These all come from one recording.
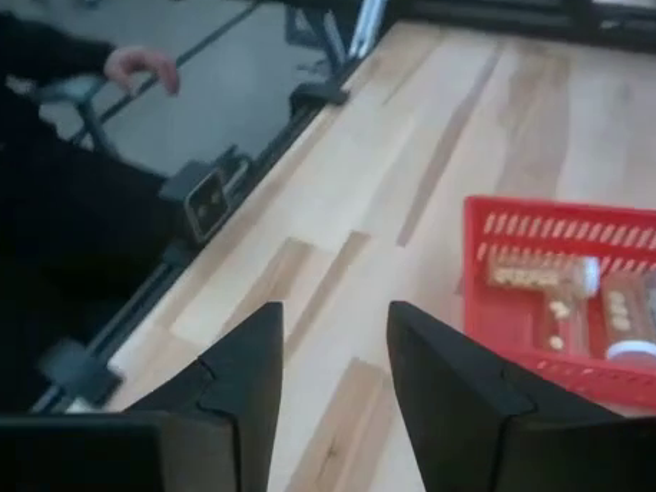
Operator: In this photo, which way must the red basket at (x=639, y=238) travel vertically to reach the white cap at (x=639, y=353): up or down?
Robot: Down.
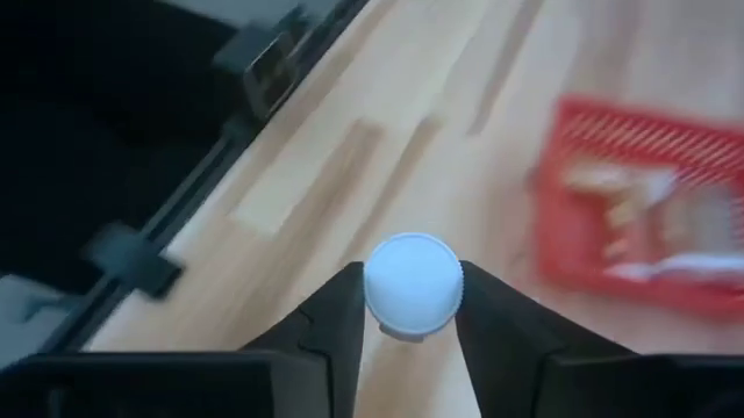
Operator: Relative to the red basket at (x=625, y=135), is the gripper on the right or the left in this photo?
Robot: Left.
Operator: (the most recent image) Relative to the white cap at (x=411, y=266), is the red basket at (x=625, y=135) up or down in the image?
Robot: Up.
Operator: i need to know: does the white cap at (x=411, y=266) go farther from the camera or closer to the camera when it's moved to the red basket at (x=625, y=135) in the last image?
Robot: Farther.
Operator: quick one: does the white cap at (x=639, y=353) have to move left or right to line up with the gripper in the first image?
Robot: Left.
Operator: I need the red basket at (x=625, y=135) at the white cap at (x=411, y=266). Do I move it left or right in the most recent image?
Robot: Left.
